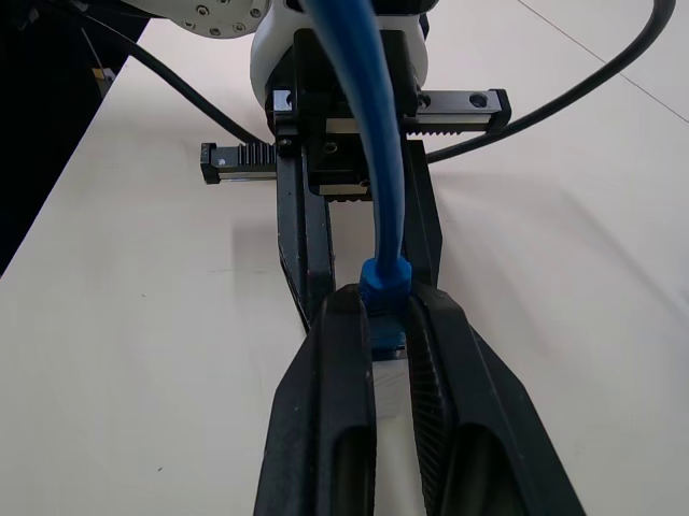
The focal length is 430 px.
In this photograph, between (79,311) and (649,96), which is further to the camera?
(649,96)

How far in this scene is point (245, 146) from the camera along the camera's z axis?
15.5 cm

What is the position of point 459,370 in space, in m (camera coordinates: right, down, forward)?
(0.018, 0.017, 0.066)

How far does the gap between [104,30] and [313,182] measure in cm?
15.2

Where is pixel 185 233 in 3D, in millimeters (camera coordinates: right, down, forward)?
(-68, -11, 185)

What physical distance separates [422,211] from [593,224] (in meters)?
0.119

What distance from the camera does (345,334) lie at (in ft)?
0.239

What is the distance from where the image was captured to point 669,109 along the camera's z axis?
0.263m

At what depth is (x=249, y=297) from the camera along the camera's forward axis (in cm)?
16.6

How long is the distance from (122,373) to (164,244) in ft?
0.192

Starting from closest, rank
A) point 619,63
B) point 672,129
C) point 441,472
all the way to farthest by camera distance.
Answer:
point 441,472 < point 619,63 < point 672,129

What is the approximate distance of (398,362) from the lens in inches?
4.56

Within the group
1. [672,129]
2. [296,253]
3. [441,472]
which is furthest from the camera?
[672,129]

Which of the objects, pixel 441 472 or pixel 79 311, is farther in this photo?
pixel 79 311

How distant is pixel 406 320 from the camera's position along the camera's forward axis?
0.299ft

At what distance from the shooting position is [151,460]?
4.97 inches

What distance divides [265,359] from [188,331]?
0.031m

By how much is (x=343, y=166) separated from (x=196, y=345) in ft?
0.270

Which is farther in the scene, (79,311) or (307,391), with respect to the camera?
(79,311)

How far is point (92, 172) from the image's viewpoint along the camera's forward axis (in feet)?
0.689

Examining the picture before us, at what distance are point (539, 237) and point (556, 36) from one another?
0.234m

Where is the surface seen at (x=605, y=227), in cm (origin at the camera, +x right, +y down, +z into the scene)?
(12.5, -1.5, 19.8)

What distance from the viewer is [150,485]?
0.400 feet
